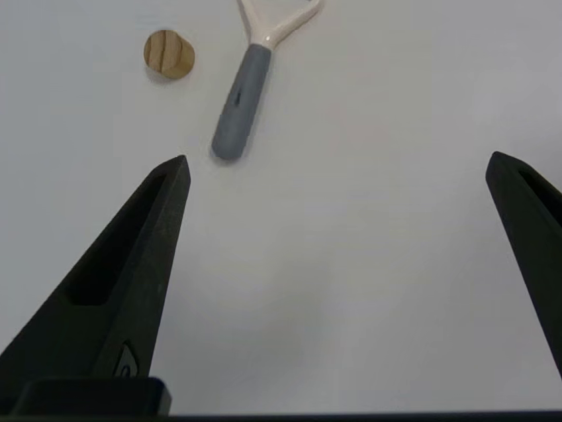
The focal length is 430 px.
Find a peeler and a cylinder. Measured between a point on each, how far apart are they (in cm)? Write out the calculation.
Peeler: pixel (259, 58), depth: about 30.5 cm
Cylinder: pixel (169, 54), depth: about 31.4 cm
Offset in the image plane: about 6.8 cm
Depth offset = 31.4 - 30.5 = 0.9 cm
Total distance = sqrt(offset in the image plane^2 + depth offset^2) = sqrt(6.8^2 + 0.9^2) = 6.9 cm
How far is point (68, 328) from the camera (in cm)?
7.1
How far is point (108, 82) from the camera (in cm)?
34.9
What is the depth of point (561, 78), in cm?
28.2
